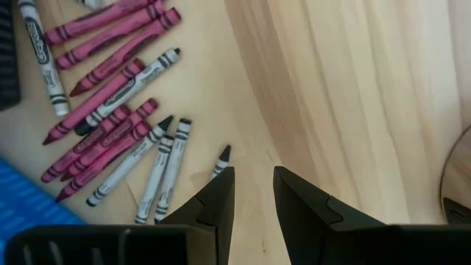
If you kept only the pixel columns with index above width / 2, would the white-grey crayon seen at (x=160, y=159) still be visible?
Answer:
no
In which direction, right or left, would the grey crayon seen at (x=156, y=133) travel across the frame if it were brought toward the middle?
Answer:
right
